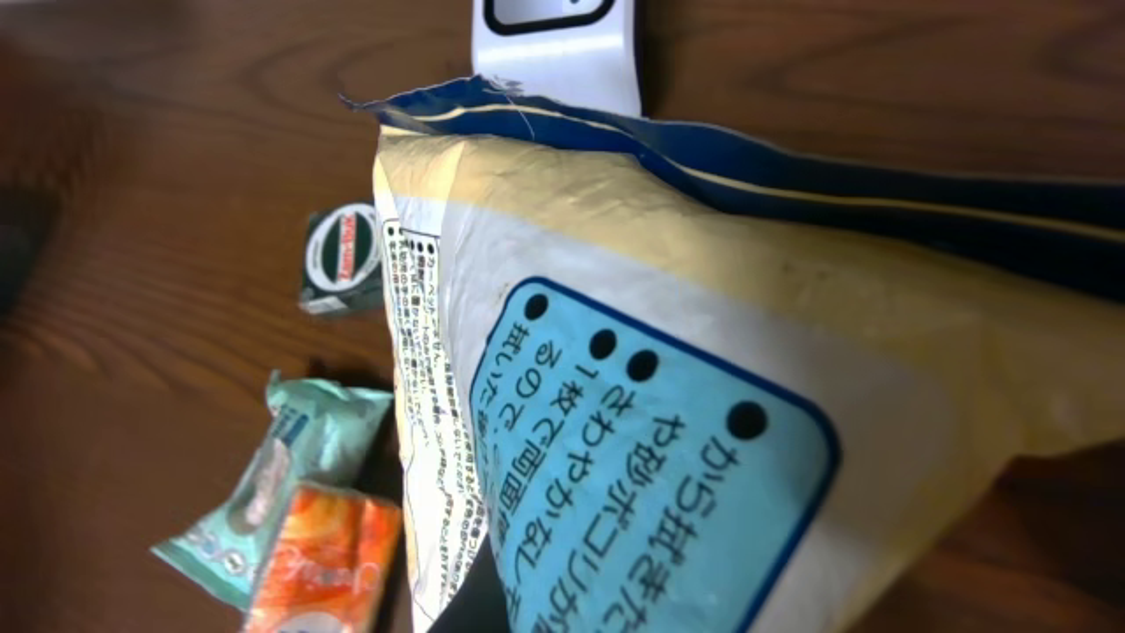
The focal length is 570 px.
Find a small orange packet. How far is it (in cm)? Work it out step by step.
Location: (322, 581)
Edges: (272, 554), (383, 586)
Apparent span = sqrt((383 - 272)^2 + (586 - 554)^2) = 116 px
Physical span ≈ 5.1 cm
Depth = focal length * physical span / apparent span = 570 * 5.1 / 116 = 25.1 cm
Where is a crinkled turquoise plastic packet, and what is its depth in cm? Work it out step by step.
Location: (329, 414)
Edges: (203, 586), (340, 387)
Apparent span = sqrt((340 - 203)^2 + (586 - 387)^2) = 242 px
Physical span ≈ 11.4 cm
Depth = focal length * physical span / apparent span = 570 * 11.4 / 242 = 26.9 cm
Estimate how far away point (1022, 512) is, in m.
0.22
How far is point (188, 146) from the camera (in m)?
0.44
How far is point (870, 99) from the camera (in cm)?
29.2
